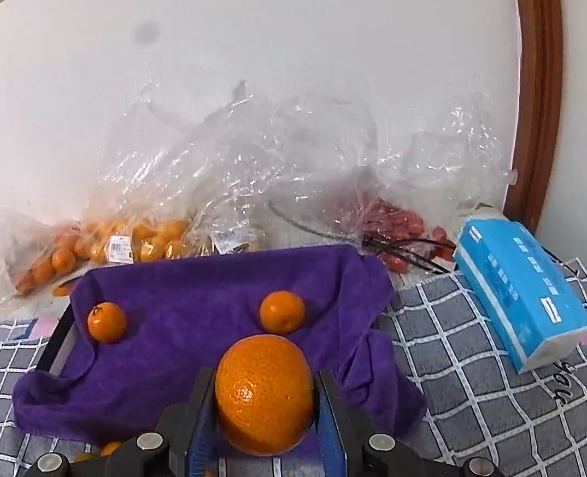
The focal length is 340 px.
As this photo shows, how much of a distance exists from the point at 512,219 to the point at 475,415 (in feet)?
1.461

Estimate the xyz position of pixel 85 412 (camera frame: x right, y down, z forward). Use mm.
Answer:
(-186, 149, 229)

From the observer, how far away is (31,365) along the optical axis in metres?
0.283

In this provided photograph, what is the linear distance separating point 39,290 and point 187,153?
0.306 meters

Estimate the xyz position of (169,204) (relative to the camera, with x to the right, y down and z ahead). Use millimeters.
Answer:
(-162, -48, 426)

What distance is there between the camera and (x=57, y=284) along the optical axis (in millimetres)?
408

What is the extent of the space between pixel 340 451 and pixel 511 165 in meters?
0.598

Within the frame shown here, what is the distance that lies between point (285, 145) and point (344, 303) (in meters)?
0.166

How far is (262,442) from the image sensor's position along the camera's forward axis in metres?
0.086

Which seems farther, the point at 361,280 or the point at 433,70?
the point at 433,70

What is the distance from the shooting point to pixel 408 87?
17.10 inches

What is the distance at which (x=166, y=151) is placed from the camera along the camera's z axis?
1.335 ft

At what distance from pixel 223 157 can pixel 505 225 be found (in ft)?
1.068

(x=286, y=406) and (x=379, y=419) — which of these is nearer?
(x=286, y=406)

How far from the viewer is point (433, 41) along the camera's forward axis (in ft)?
1.300

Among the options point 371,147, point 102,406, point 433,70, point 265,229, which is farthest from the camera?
point 433,70

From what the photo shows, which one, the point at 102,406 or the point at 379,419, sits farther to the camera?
the point at 102,406

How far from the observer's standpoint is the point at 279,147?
33.5 cm

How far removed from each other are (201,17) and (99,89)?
177mm

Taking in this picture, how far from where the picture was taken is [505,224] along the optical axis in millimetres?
312

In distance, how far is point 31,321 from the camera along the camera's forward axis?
34.4 centimetres

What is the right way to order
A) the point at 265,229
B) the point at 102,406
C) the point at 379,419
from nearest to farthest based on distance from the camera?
the point at 379,419
the point at 102,406
the point at 265,229

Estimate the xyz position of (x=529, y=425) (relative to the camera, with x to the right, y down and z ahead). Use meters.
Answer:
(0.194, 0.136, 0.189)
